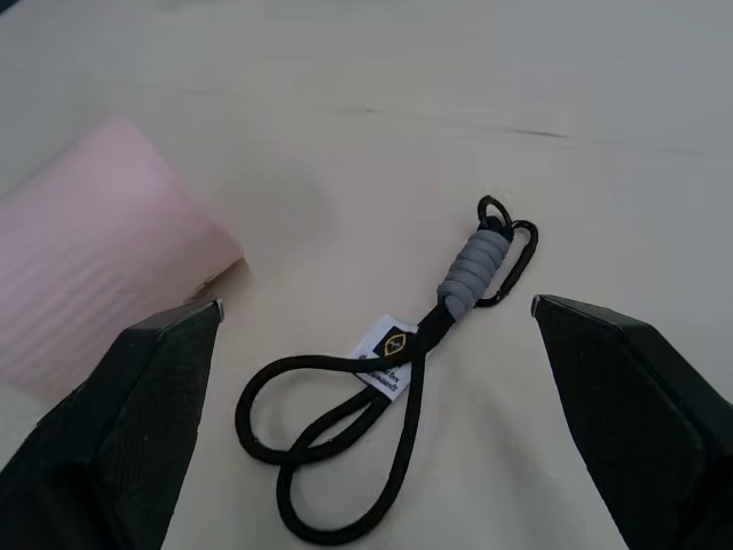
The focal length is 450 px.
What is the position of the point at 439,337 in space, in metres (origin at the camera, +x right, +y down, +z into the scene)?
(0.028, 0.022, 0.159)

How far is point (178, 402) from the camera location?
0.251 feet

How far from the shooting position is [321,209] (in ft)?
0.741

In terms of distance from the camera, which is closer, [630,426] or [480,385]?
[630,426]

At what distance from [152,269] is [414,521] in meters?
0.122

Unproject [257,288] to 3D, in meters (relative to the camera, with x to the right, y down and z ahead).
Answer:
(-0.047, 0.006, 0.206)

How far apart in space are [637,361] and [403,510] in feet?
0.311

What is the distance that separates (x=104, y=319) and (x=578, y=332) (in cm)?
15.2

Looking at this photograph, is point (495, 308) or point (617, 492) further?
point (495, 308)

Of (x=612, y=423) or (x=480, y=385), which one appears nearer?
(x=612, y=423)

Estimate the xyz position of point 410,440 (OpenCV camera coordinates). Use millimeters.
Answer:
(16, 52, 141)

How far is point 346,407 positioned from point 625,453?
0.323 ft

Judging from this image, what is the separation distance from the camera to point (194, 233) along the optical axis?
168 millimetres

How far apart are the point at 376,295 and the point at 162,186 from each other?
0.300 ft

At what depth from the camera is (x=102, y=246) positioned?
0.159 metres

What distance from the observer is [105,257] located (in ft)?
0.521

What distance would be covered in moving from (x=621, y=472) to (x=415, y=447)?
83 mm

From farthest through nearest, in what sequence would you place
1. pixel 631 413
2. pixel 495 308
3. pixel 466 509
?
pixel 495 308 > pixel 466 509 > pixel 631 413

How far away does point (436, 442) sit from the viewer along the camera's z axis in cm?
14.5

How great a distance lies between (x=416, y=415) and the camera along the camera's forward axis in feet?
0.476

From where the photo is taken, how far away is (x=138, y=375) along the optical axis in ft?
0.209

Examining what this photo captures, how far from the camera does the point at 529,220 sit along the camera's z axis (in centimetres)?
18.9

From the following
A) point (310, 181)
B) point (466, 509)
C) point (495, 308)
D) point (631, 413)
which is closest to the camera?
point (631, 413)
